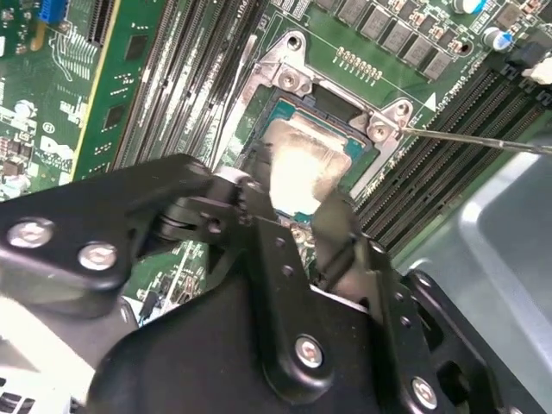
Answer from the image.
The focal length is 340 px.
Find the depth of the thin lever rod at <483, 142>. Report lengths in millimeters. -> 111 mm
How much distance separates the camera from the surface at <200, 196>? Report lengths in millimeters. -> 107 mm
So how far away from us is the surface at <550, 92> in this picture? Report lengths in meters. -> 0.134 m
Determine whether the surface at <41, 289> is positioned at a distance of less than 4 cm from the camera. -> no
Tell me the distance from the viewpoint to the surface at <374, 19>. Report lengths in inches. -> 5.1 in
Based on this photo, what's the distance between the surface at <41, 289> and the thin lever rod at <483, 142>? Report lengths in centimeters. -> 12.5 cm
